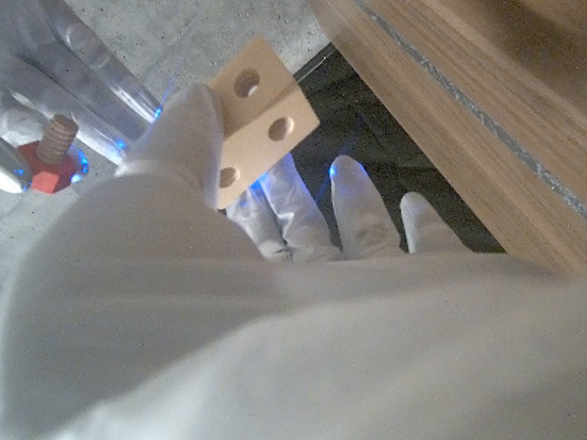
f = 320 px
| the spot at x=548, y=205 camera range | 260 millimeters |
| 3D dist the spot at x=64, y=174 to the spot at x=19, y=86 | 73 millimeters |
| the spot at x=548, y=205 / the spot at x=127, y=84 distance | 338 millimeters |
| depth of the spot at x=38, y=53 | 205 millimeters |
| distance from camera to the spot at x=64, y=174 | 174 millimeters |
| distance from camera to the spot at x=127, y=84 | 234 millimeters |
